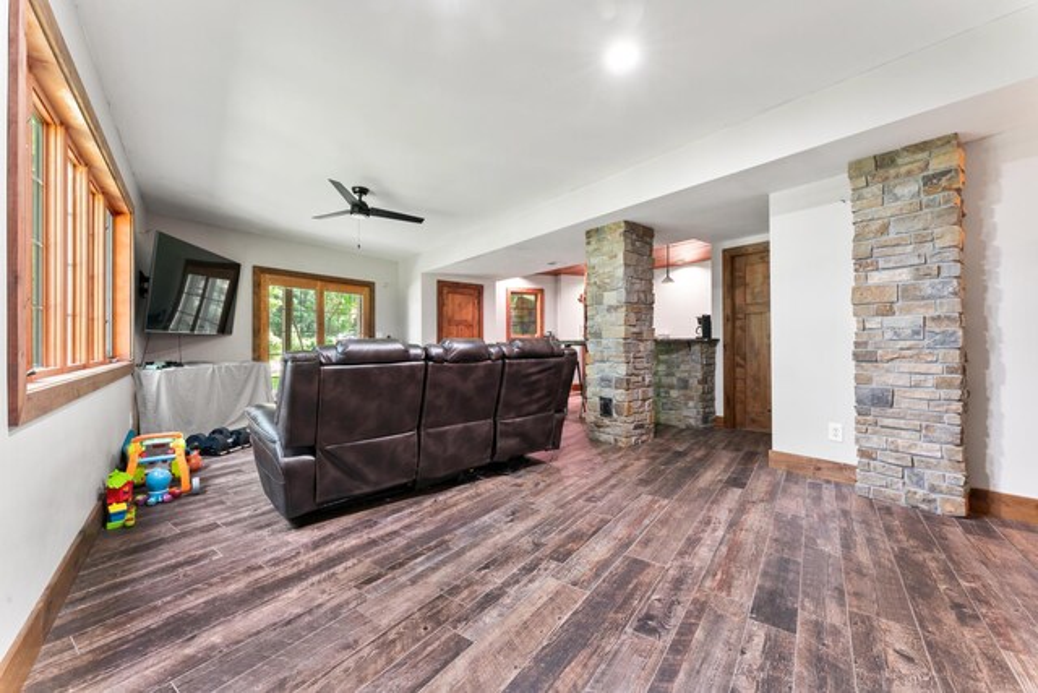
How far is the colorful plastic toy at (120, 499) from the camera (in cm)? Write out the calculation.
Endpoints: (118, 469), (121, 528)
Real size ≈ 31.8 cm
Size in the image = sqrt((121 - 118)^2 + (528 - 469)^2) = 59 px
Focal length ≈ 400 px
Distance from the camera = focal length * real size / size in the image = 400 * 31.8 / 59 = 215.6 cm
